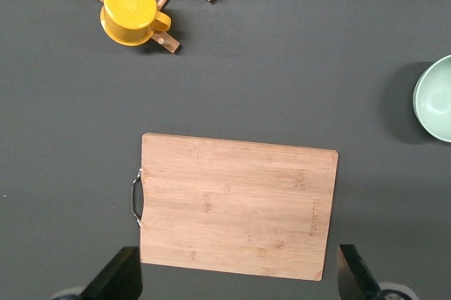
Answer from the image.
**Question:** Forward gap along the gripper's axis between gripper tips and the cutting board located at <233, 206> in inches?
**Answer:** I'd say 16 inches.

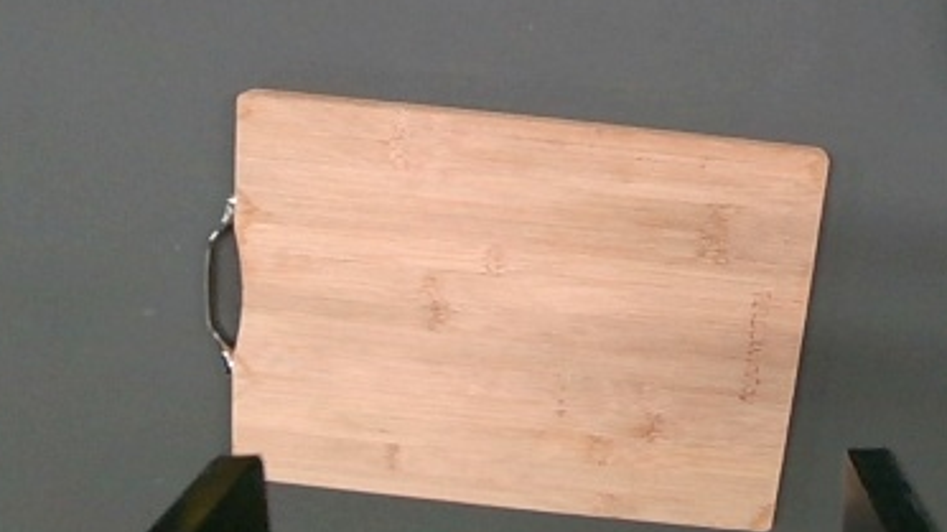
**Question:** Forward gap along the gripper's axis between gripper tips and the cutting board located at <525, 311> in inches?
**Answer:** I'd say 16 inches.

